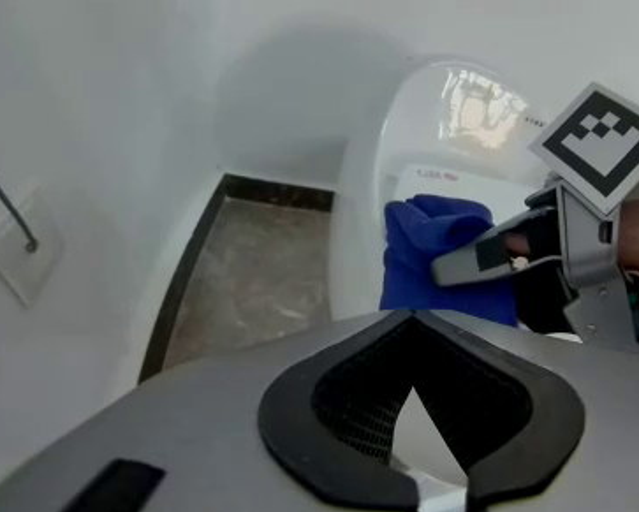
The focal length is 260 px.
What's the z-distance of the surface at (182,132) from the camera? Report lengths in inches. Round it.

23in, roughly.

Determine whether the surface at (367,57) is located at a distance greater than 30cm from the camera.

yes

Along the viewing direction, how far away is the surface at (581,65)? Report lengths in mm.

The camera is 410mm from the surface at (581,65).

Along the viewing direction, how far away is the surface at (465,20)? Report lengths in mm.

It's about 414mm away.

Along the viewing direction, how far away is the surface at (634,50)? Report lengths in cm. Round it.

Depth: 29cm.

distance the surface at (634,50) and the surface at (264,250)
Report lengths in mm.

About 1456mm apart.

